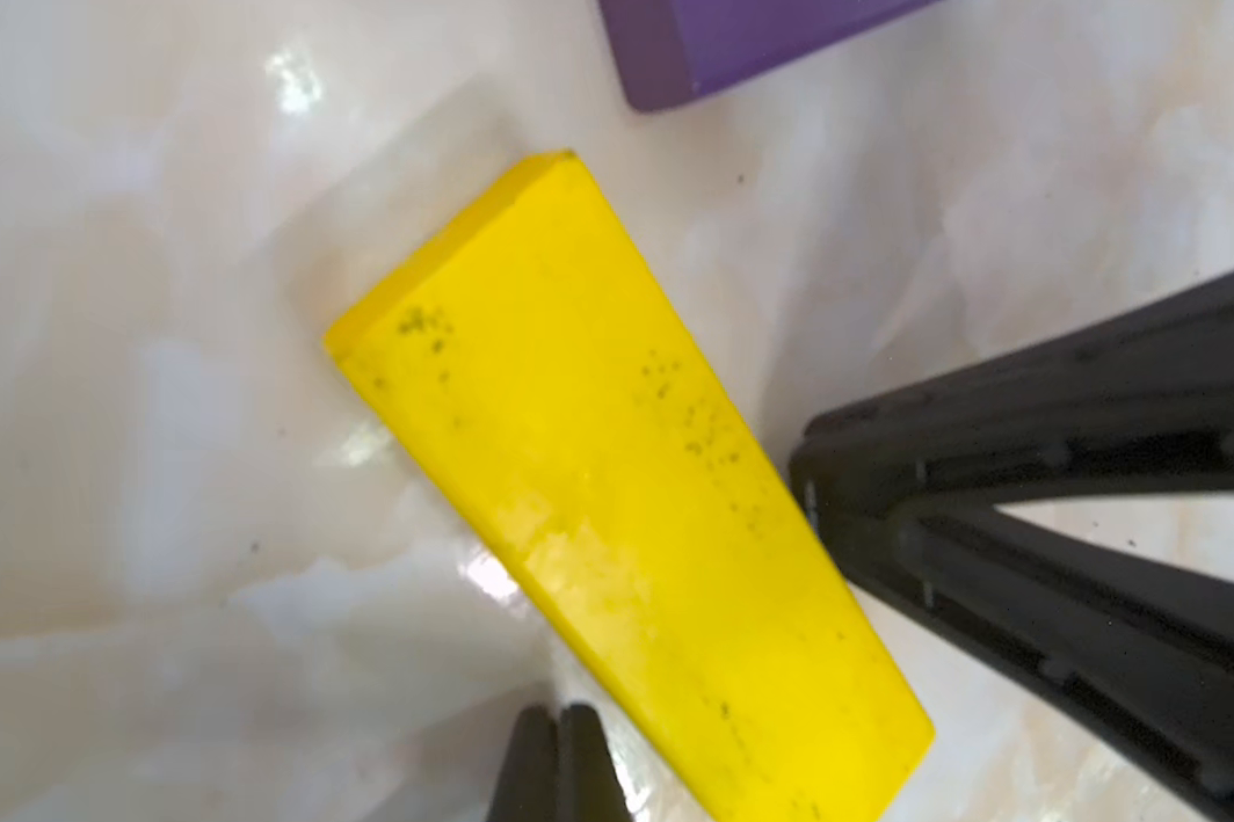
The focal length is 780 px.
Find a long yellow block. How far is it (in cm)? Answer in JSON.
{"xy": [614, 503], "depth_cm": 7.9}
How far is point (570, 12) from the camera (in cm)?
8.9
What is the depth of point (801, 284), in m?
0.106
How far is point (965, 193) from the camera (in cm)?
11.7
